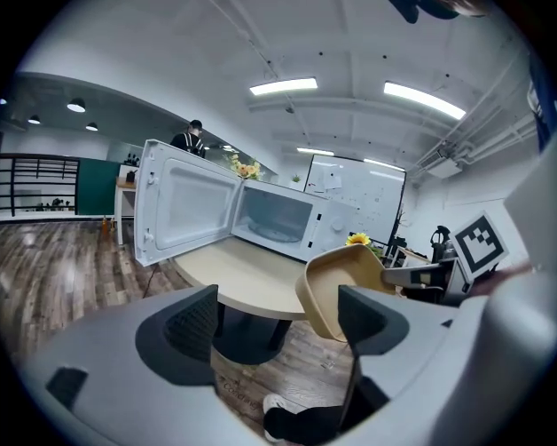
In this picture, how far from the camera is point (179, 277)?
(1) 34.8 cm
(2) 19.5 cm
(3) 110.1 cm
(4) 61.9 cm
3
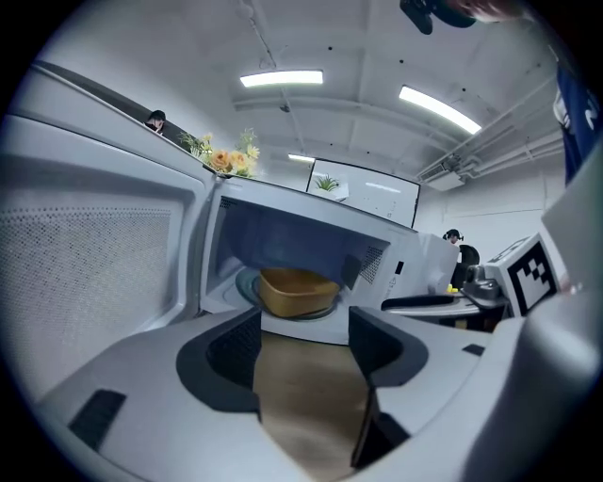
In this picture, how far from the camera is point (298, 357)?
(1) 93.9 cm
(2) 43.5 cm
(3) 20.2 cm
3
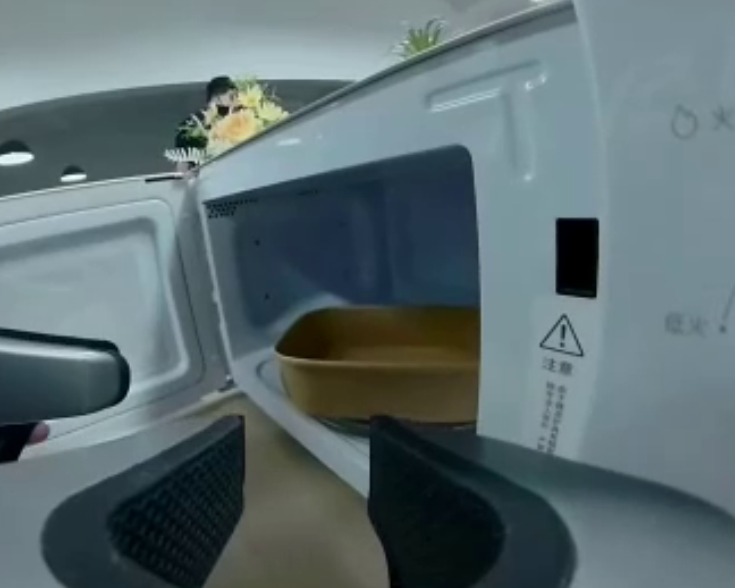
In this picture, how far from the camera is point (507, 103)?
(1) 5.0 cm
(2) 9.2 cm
2
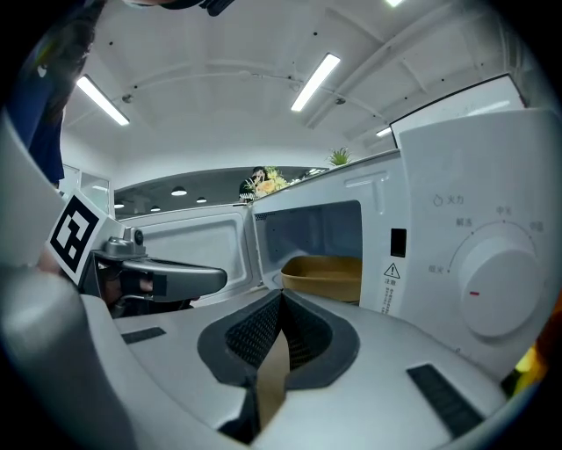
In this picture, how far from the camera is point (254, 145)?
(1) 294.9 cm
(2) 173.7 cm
1
